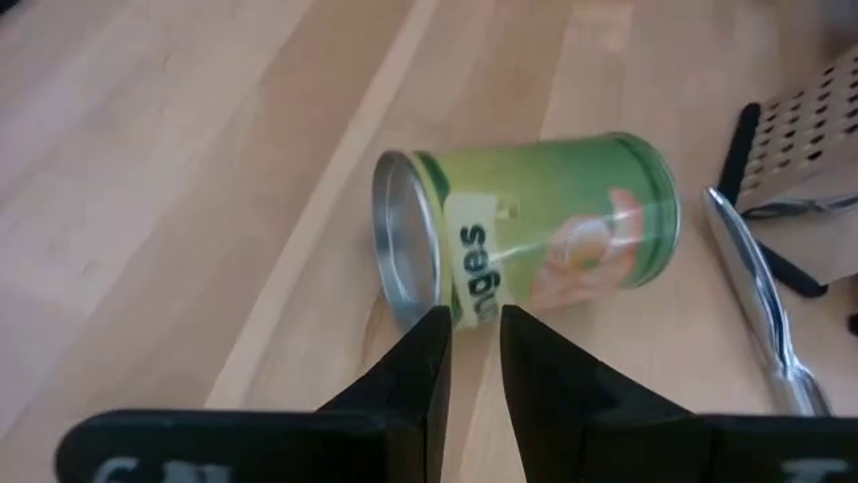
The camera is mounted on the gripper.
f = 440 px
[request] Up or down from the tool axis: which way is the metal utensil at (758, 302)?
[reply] You'd move down.
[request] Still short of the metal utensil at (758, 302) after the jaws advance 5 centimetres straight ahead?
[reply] Yep
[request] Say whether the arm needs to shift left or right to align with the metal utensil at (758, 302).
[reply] Hmm, right.
